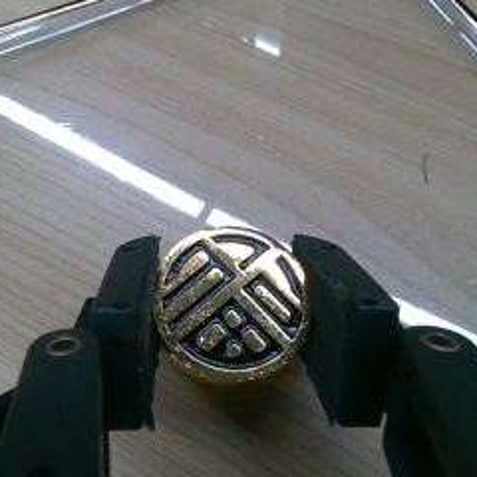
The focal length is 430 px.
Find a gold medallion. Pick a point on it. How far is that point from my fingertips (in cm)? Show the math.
Where the fingertips would meet: pixel (222, 263), depth ≈ 11.2 cm
Gold medallion: pixel (231, 301), depth ≈ 8.2 cm
Forward = object depth - fingertip depth = 8.2 - 11.2 = -3.0 cm
Right of the fingertips ≈ -0.1 cm
Down from the fingertips ≈ 0.5 cm
Straight-line distance = √(forward² + right² + down²) = √((-3.0)² + (-0.1)² + 0.5²) = 3.0 cm
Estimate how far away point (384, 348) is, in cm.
6.8
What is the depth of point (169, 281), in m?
0.085
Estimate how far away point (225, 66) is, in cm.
15.1
